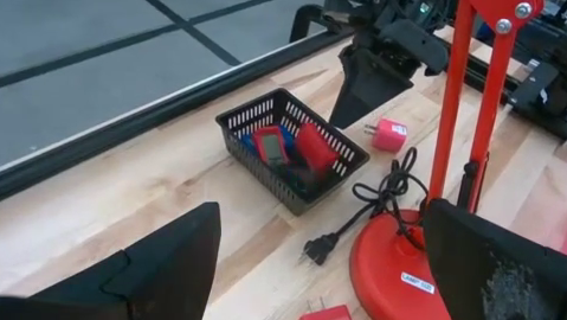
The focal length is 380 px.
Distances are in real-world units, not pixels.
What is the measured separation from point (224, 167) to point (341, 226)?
0.159 metres

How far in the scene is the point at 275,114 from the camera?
20.62 inches

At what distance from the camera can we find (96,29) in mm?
2186

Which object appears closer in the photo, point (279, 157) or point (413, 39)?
point (413, 39)

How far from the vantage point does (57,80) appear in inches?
73.23

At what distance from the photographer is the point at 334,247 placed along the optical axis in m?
0.419

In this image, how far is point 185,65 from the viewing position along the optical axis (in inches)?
82.11

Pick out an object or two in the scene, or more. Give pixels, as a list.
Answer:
- black mesh basket [290, 149]

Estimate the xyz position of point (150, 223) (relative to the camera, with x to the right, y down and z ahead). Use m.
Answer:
(-0.140, 0.067, 0.409)

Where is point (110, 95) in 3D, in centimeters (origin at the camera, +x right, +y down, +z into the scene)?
(-83.1, -31.1, 184.3)

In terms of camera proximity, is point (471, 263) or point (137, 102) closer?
point (471, 263)

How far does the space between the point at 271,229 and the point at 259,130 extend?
0.413 feet

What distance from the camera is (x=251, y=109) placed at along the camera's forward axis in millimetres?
489

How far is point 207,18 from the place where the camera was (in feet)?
8.088

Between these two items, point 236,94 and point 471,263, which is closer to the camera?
point 471,263

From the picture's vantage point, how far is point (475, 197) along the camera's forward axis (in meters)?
0.323

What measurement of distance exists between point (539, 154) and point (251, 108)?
46.1 cm

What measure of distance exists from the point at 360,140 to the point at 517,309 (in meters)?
0.490
